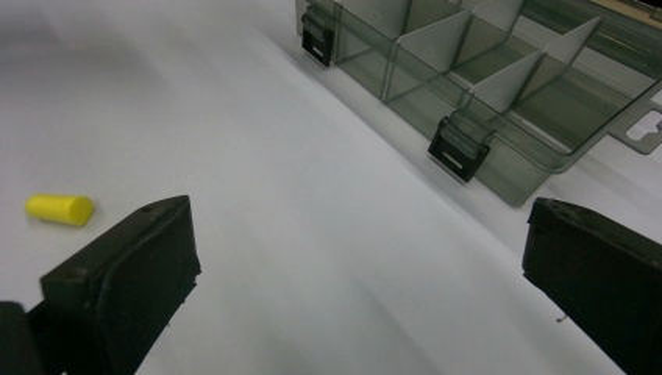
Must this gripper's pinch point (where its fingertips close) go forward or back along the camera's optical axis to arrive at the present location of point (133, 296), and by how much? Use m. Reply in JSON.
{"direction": "back", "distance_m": 0.050}

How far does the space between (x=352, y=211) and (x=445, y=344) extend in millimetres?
68

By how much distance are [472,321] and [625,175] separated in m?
0.132

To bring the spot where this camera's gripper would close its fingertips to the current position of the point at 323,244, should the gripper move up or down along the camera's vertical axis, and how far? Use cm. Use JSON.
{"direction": "down", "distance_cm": 1.9}

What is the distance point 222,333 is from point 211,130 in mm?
109

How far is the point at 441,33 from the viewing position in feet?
0.645

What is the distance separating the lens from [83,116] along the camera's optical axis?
18.9 centimetres

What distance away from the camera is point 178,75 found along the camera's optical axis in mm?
215

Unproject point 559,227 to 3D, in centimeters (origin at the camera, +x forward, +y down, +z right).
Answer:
(7.2, 0.9, 4.9)

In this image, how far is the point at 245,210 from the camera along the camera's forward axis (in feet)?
0.523

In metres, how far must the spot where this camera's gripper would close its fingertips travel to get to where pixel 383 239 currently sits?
0.048

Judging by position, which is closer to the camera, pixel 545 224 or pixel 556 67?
pixel 545 224

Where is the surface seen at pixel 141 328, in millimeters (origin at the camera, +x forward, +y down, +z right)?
(65, 28, -37)

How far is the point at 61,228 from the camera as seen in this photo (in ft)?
0.486

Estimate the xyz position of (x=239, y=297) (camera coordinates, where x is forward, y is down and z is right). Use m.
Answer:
(0.135, 0.044, -0.036)

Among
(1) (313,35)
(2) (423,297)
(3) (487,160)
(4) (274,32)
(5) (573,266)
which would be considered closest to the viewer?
(5) (573,266)

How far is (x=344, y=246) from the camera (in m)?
0.152

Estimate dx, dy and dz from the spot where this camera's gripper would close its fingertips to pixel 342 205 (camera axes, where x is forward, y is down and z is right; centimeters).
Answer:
(5.2, 0.2, -0.3)

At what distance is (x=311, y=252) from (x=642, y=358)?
10.9 centimetres

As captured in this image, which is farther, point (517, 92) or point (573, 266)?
point (517, 92)

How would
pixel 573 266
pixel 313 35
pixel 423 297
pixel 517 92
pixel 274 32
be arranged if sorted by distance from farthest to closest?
pixel 274 32 → pixel 313 35 → pixel 517 92 → pixel 423 297 → pixel 573 266

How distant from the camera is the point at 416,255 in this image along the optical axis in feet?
0.495

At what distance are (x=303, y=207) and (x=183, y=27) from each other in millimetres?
181

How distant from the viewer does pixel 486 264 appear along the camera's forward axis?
0.492ft

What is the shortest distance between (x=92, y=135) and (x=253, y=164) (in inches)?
3.53

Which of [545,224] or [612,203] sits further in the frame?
[612,203]

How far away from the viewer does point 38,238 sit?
145 millimetres
